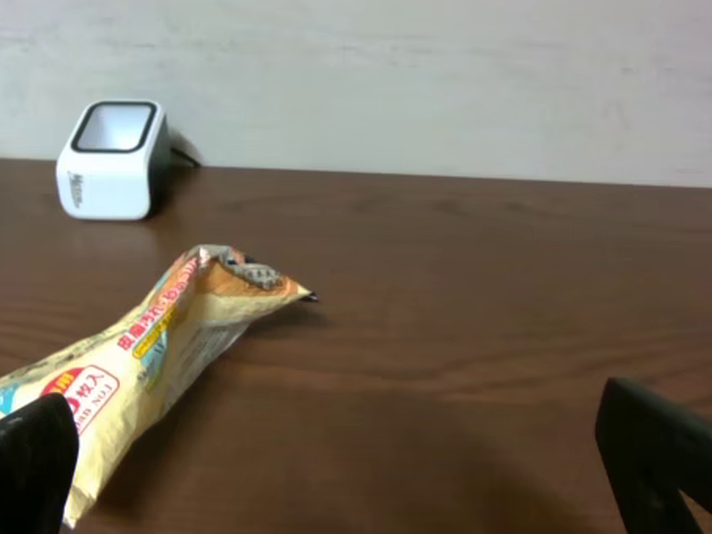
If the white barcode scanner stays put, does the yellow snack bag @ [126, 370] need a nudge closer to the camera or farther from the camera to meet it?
Farther.
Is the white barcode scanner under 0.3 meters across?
Yes.
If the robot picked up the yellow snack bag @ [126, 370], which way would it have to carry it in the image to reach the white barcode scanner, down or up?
Up.
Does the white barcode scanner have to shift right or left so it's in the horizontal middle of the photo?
Right.
